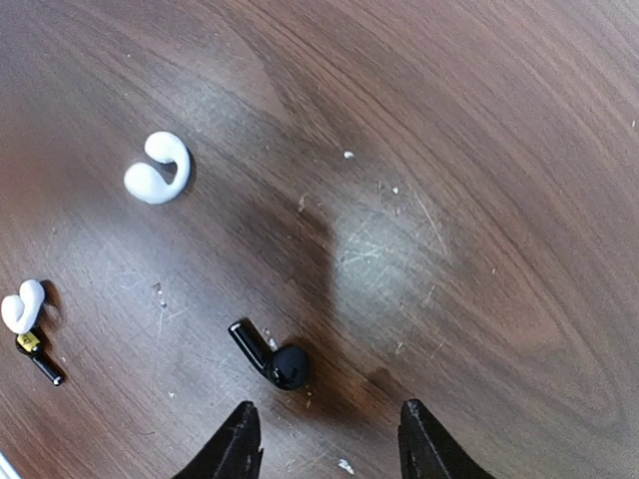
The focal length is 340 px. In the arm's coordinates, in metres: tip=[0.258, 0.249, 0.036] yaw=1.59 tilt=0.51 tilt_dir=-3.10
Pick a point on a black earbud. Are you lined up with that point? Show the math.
Black earbud: pixel (285, 366)
Going straight down, the gripper lands at: (330, 389)
Error right in the picture ~ -0.016 m
Error up in the picture ~ 0.011 m
Picture right, in the arm's axes = (cos(yaw), sin(yaw)) = (cos(1.59), sin(1.59)) = (-0.019, 1.000)
Picture up, in the arm's axes = (-sin(yaw), cos(yaw)) = (-1.000, -0.019)
Move = error right * picture right + error up * picture up = -0.016 * (-0.019, 1.000) + 0.011 * (-1.000, -0.019) = (-0.011, -0.016) m
Target = tip + move = (0.258, 0.249) + (-0.011, -0.016) = (0.247, 0.233) m
Distance to move = sqrt((-0.011)**2 + (-0.016)**2) = 0.019 m
Lined up (within 0.02 m)? 0.019 < 0.02, so yes
